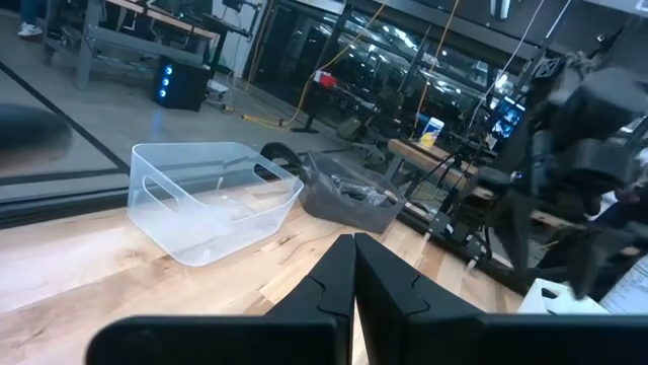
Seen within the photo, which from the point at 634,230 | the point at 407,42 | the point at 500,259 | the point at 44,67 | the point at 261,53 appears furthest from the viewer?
the point at 261,53

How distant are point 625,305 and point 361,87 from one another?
393.4cm

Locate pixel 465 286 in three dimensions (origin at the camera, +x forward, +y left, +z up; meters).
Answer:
(0.600, -0.256, -0.185)

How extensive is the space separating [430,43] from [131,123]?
321.6 centimetres

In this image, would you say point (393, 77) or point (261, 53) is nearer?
point (393, 77)

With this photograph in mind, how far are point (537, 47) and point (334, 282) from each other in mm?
4124

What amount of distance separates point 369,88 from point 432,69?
796 millimetres

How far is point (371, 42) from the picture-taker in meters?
4.057

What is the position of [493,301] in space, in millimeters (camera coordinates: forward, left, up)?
(590, -304, -210)

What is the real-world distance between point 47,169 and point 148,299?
6.610 ft

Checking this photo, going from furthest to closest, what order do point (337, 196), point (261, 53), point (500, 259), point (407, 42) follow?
point (261, 53), point (407, 42), point (500, 259), point (337, 196)

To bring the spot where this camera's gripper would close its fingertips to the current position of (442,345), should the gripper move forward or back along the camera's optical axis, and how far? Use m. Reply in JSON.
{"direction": "back", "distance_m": 0.065}

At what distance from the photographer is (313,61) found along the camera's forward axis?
14.610 ft

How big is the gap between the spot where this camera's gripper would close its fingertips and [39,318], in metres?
0.270

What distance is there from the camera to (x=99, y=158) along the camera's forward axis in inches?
82.12

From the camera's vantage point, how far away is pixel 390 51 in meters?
3.968

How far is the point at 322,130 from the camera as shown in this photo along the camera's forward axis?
4575mm

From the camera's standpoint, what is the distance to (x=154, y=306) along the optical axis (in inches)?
11.41

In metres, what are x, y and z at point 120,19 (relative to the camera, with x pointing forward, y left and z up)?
(3.055, 1.933, 1.562)

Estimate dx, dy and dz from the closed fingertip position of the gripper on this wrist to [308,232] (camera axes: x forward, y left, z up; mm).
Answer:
(422, 39, -57)

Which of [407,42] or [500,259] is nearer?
[500,259]

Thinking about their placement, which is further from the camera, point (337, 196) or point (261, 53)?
point (261, 53)

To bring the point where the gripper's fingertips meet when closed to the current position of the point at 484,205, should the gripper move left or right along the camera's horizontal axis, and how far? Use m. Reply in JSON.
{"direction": "right", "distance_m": 0.173}

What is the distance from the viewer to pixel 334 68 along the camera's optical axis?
14.192 feet

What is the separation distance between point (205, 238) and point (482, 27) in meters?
4.016

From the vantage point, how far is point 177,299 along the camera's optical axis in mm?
307

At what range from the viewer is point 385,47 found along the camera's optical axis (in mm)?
3987
